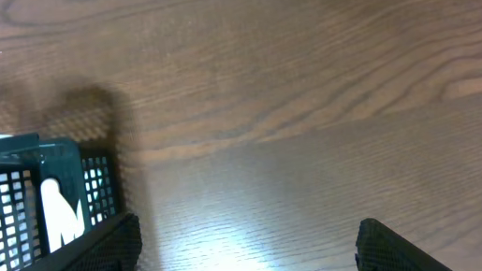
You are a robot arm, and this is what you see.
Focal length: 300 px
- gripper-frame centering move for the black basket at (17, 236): 271 millimeters to the left, then 192 millimeters down
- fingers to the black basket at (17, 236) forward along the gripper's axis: 196 millimeters
